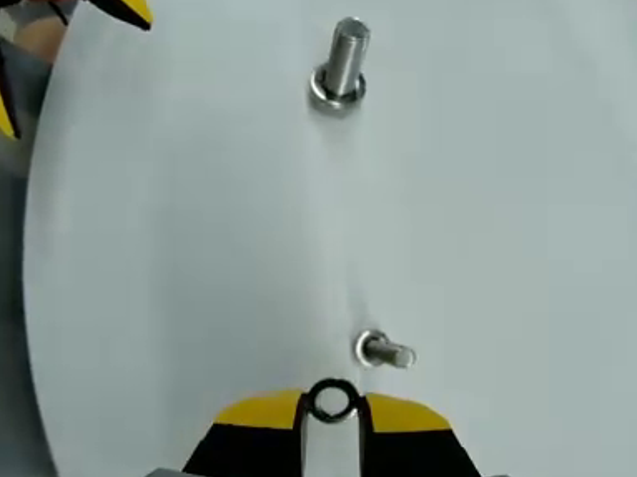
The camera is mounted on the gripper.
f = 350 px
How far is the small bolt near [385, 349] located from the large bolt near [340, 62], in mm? My estimate is 152 millimeters.
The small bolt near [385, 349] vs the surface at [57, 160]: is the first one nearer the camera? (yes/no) Yes
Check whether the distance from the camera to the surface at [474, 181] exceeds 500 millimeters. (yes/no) No
